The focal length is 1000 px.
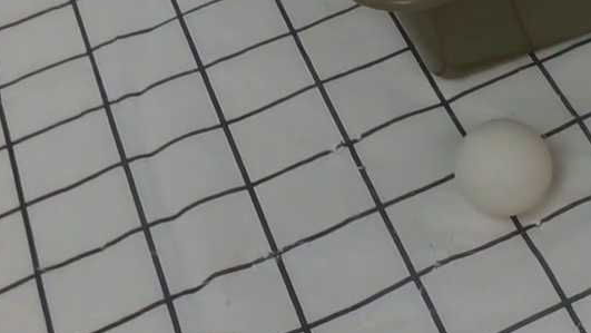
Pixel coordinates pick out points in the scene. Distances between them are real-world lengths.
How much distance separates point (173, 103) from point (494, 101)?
15.4 centimetres

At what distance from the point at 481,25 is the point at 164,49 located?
172 mm

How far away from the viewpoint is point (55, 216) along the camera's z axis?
0.47 meters

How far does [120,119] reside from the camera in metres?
0.50

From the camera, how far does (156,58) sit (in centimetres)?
51.7

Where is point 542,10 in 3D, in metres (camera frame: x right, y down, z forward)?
(0.106, -0.068, 0.425)

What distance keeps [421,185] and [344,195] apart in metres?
0.03

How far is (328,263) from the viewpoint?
42.1 centimetres

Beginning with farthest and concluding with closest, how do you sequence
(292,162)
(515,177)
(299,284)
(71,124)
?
1. (71,124)
2. (292,162)
3. (299,284)
4. (515,177)

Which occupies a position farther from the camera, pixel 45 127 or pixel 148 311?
pixel 45 127

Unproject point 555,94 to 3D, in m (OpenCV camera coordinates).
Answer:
(0.117, -0.033, 0.444)

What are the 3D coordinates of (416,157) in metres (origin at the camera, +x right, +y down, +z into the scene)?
(0.053, -0.004, 0.442)

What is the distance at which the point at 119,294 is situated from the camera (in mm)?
438

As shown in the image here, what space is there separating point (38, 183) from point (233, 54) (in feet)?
0.35

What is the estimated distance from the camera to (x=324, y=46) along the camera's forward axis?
495mm

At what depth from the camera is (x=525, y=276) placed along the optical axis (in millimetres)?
394

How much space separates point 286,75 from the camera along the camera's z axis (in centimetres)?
48.9

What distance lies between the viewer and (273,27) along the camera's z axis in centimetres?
51.1

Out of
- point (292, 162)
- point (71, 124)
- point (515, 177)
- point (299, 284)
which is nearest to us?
point (515, 177)

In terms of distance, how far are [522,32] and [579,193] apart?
79mm

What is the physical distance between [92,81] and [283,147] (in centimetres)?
11.2

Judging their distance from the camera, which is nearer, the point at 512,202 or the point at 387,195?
the point at 512,202
